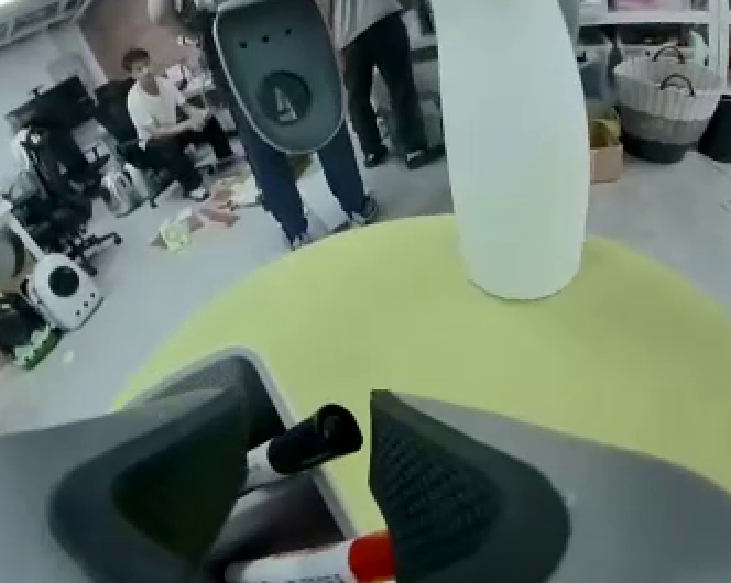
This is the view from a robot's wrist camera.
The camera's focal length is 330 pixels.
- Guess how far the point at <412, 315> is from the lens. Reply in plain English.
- 0.26 m or so.
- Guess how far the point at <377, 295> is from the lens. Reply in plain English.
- 0.29 m or so.
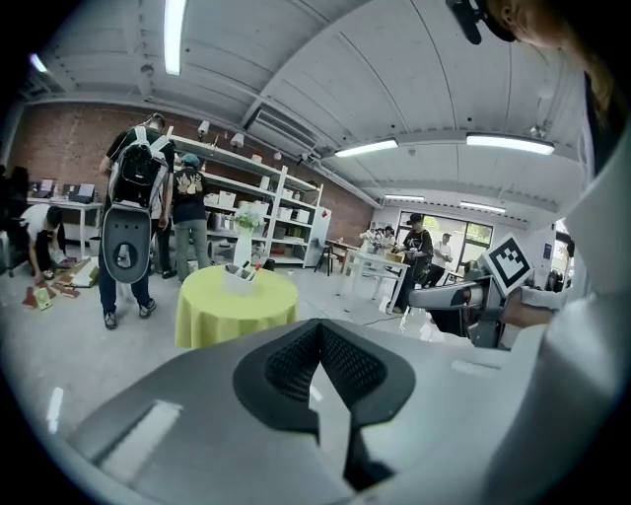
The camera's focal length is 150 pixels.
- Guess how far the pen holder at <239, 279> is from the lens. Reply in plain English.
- 0.49 m or so.
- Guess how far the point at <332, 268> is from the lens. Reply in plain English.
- 3.89 m or so.
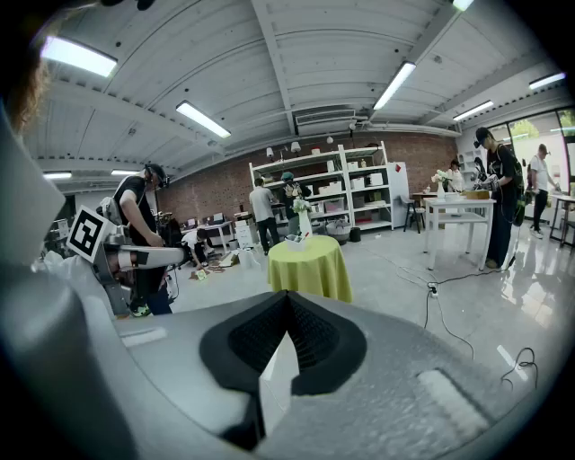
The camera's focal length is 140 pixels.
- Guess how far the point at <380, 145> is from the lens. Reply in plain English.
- 2.73 m or so.
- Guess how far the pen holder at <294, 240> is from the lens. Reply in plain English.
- 0.93 m or so.
